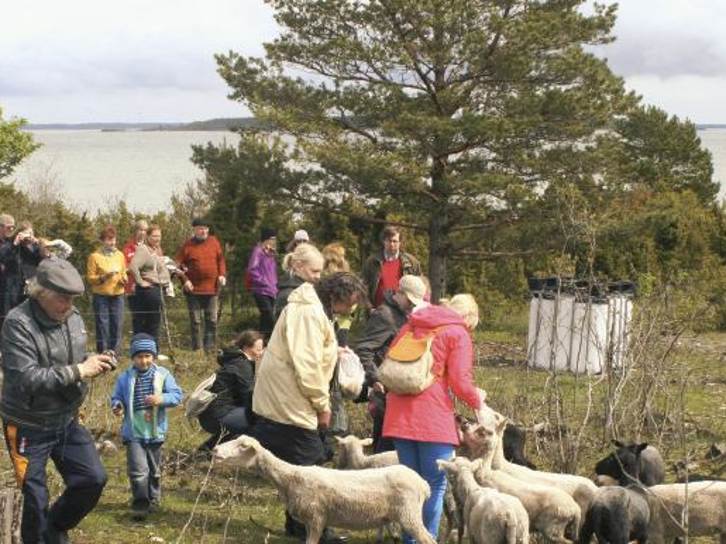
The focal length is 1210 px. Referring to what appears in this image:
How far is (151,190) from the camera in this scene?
7592cm

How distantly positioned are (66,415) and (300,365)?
1.39m

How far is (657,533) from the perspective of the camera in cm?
721

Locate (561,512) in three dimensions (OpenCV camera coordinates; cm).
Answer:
(115, 140, 699)

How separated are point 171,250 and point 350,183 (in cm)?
416

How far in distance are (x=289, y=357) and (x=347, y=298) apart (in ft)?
3.40

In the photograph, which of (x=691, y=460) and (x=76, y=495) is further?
(x=691, y=460)

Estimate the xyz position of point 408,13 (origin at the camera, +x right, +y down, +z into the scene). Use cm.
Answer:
(73, -418, 1949)

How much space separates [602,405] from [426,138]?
421 inches

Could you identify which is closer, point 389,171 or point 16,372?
point 16,372

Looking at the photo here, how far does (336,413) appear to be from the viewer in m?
9.17

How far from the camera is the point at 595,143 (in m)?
20.5

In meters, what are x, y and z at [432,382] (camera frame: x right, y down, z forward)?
(0.41, 0.65, 7.11)

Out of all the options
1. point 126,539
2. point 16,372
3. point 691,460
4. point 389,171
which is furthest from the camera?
point 389,171

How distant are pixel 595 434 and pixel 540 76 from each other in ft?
37.6

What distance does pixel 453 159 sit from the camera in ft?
68.3

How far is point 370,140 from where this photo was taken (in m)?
20.7

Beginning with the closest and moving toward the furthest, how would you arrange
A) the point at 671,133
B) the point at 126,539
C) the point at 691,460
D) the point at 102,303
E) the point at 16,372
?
the point at 16,372 < the point at 126,539 < the point at 691,460 < the point at 102,303 < the point at 671,133

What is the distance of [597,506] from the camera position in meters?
6.94

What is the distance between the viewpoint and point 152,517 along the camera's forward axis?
8237 millimetres

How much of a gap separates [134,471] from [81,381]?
1.96m

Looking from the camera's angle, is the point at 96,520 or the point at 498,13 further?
the point at 498,13

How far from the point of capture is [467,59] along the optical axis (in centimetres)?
1993
